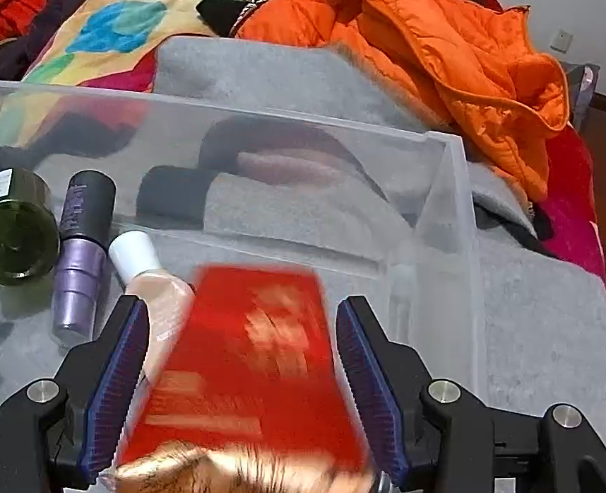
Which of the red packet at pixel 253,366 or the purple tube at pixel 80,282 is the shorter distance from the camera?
The red packet.
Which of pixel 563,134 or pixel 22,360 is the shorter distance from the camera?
Pixel 22,360.
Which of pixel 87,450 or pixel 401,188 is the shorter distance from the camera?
Pixel 87,450.
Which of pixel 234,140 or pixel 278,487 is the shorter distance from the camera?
Pixel 278,487.
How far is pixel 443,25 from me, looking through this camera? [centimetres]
Roughly 36 cm.
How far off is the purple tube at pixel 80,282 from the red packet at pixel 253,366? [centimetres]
Roughly 9 cm.
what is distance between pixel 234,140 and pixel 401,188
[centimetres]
Roughly 7 cm.
